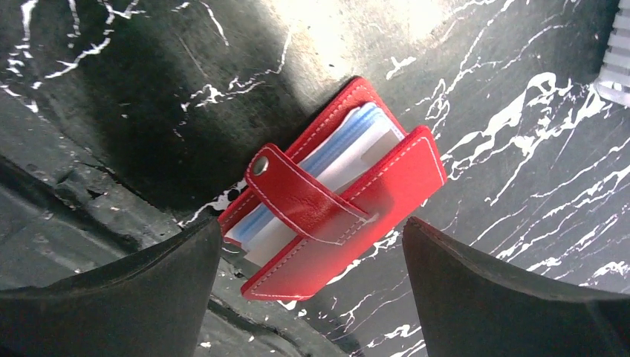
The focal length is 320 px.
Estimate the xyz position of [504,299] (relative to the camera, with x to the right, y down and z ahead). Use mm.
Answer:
(40, 25, 68)

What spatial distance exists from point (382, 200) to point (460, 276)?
59 mm

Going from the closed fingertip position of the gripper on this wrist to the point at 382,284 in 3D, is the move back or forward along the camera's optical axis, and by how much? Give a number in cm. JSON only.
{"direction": "forward", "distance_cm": 8.8}

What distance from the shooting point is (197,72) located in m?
0.127

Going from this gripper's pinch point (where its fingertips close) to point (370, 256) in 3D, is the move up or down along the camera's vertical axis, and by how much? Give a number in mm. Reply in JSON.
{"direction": "down", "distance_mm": 31}

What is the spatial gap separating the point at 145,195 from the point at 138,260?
0.208 feet

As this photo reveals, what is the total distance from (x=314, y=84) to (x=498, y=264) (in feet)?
0.330

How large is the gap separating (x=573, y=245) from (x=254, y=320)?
0.298 metres

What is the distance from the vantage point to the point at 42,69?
0.112 metres

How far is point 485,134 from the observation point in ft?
0.632

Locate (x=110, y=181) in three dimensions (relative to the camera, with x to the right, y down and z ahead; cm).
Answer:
(-9.2, 0.0, 14.3)

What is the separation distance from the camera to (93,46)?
11.3 centimetres

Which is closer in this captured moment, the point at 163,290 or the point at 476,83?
the point at 163,290

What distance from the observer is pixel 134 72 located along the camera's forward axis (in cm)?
12.1

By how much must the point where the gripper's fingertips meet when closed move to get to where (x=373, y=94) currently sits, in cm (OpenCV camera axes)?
(2.9, -6.1, 0.4)

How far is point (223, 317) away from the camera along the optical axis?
0.209 meters

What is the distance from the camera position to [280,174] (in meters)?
0.129

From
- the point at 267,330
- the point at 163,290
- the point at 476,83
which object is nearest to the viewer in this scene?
the point at 163,290

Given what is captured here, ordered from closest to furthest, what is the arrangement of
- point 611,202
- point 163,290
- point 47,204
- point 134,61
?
point 163,290, point 134,61, point 47,204, point 611,202

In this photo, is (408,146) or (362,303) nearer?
(408,146)

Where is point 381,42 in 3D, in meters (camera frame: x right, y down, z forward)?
(0.030, -0.063, 0.144)

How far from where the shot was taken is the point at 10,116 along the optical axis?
118 mm

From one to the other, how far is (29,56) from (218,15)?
0.065 metres

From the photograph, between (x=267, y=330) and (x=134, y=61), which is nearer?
(x=134, y=61)

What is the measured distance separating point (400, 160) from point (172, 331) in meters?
0.099

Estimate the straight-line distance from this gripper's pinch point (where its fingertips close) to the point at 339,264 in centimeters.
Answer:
3.3

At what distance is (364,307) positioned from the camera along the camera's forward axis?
9.64 inches
